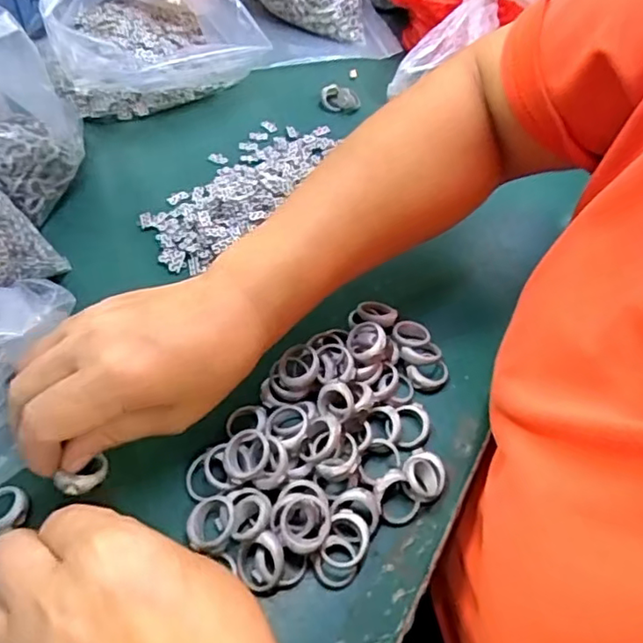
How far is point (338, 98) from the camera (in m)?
0.49
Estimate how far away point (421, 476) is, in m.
0.29
